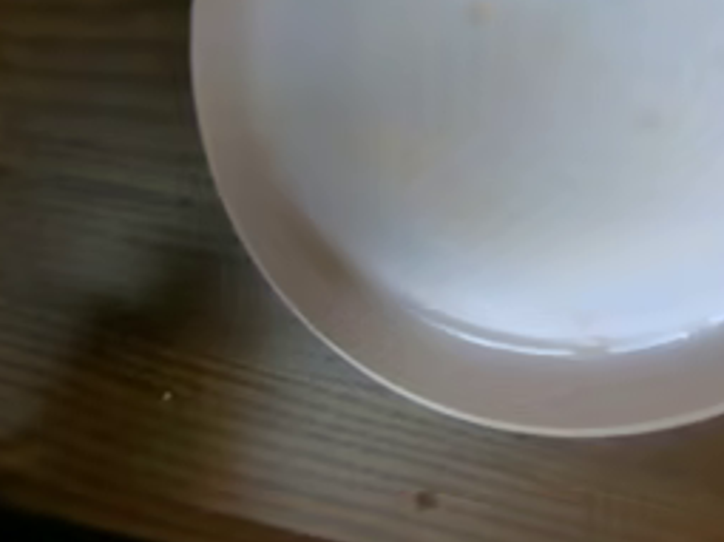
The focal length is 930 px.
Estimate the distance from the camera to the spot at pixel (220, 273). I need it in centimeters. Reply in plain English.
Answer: Looks like 25.4 cm.
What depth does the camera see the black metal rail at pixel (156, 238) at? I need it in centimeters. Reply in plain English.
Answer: The camera can't see the black metal rail from here.
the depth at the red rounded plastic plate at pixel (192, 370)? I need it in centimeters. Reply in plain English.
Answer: This image doesn't seem to have a red rounded plastic plate in it.
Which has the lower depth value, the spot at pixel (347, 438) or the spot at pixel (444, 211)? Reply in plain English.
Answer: The spot at pixel (444, 211), it seems.
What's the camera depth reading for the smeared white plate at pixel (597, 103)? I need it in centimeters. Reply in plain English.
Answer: The camera is 21.6 cm from the smeared white plate at pixel (597, 103).
